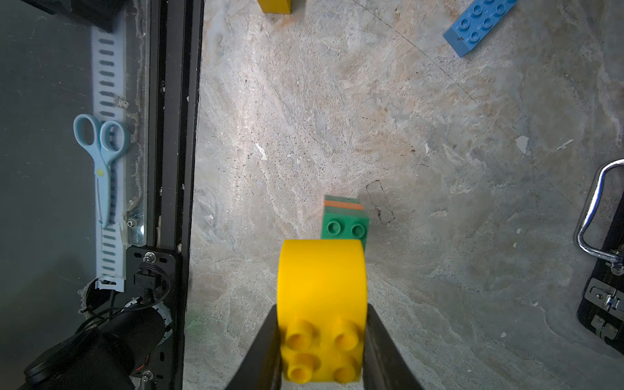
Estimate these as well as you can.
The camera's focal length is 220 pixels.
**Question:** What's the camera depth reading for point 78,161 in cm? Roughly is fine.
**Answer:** 28 cm

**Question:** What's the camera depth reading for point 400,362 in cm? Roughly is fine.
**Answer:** 7 cm

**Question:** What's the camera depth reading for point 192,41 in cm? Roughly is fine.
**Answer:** 26 cm

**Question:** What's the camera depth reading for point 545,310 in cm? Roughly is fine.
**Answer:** 30 cm

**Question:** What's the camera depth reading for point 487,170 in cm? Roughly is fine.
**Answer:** 27 cm

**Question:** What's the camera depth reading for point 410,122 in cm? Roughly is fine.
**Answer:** 27 cm

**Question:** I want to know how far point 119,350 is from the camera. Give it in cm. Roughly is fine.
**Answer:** 26 cm

